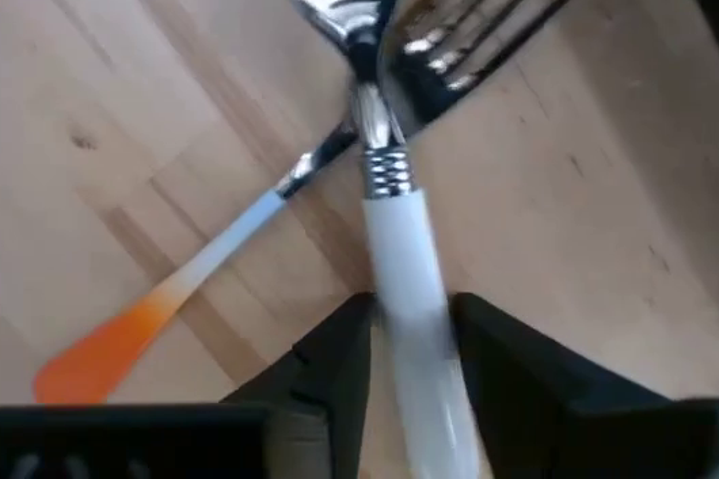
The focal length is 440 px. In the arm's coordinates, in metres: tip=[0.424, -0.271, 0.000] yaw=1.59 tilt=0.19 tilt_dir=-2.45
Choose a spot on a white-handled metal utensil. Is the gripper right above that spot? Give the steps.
White-handled metal utensil: pixel (398, 282)
Where the gripper would land: (421, 311)
Error right in the image ≈ -0.005 m
Error up in the image ≈ 0.010 m
Image right, in the arm's axes = (cos(yaw), sin(yaw)) = (cos(1.59), sin(1.59)) = (-0.019, 1.000)
Image up, in the arm's axes = (-sin(yaw), cos(yaw)) = (-1.000, -0.019)
Move = error right × image right + error up × image up = -0.005 × (-0.019, 1.000) + 0.010 × (-1.000, -0.019) = (-0.010, -0.005) m
New position = tip + move = (0.424, -0.271) + (-0.010, -0.005) = (0.414, -0.276) m
Distance to move = √((-0.010)² + (-0.005)²) = 0.011 m
Lined up (within 0.02 m)? 0.011 < 0.02, so yes
